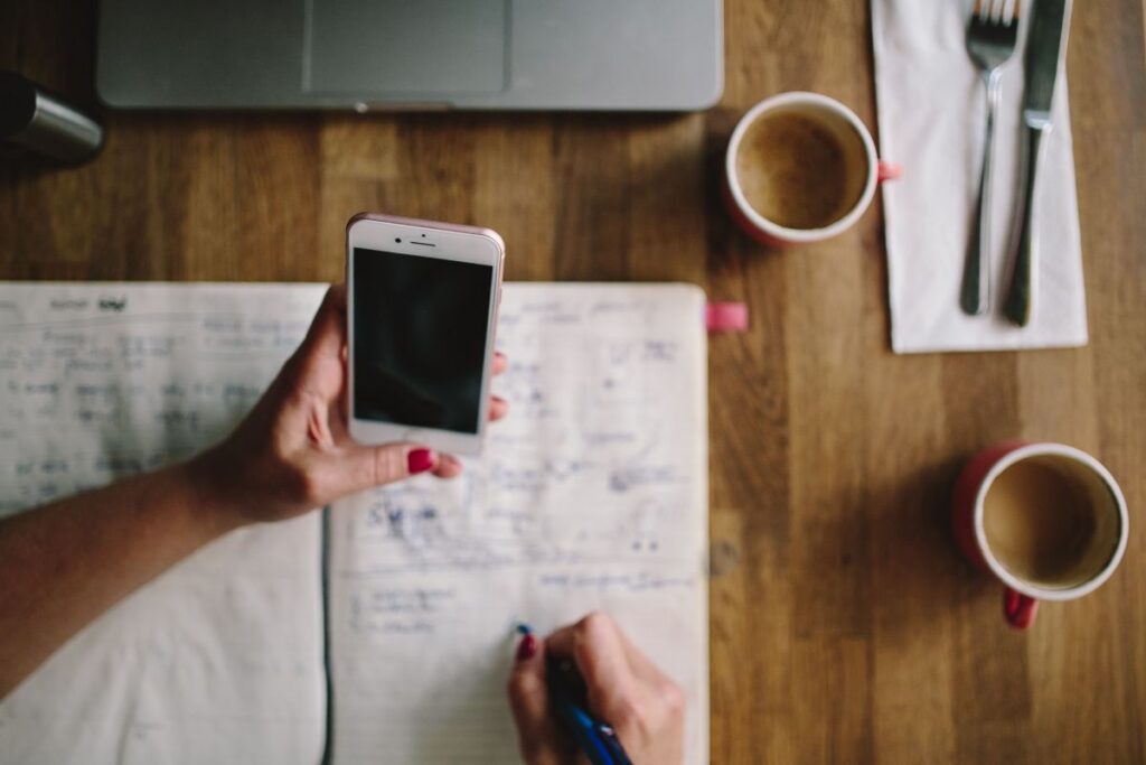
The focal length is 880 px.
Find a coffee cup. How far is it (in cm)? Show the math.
Position in the image: (1041, 522)
Endpoints: (967, 465), (1107, 577)
Apparent size = √((1107 − 967)² + (577 − 465)²) = 179 px
True size ≈ 9.1 cm
Distance from the camera = focal length × true size ÷ apparent size = 880 × 9.1 ÷ 179 = 44.7 cm
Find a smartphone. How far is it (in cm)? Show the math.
Position in the image: (422, 329)
Endpoints: (420, 222), (424, 444)
Apparent size = √((424 − 420)² + (444 − 222)²) = 222 px
True size ≈ 10.1 cm
Distance from the camera = focal length × true size ÷ apparent size = 880 × 10.1 ÷ 222 = 40.0 cm
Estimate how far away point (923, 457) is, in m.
0.475
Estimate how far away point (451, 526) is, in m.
0.462
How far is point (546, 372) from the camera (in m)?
0.470
